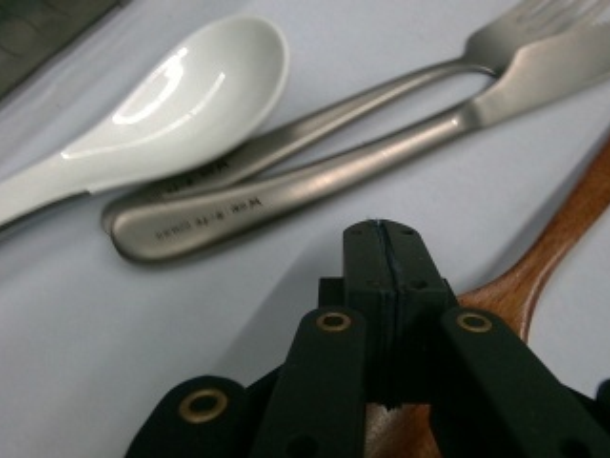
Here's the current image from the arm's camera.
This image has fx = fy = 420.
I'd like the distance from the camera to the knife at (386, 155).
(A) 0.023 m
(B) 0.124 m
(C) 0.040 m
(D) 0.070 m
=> B
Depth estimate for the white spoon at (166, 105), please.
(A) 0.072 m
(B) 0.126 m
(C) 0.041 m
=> B
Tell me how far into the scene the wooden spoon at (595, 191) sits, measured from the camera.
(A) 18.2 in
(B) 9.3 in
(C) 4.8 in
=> C
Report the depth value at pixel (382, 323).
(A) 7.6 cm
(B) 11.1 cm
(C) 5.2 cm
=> A
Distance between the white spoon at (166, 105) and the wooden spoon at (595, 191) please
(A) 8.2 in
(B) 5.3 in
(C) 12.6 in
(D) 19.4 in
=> B
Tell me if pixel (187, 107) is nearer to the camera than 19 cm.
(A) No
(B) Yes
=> B
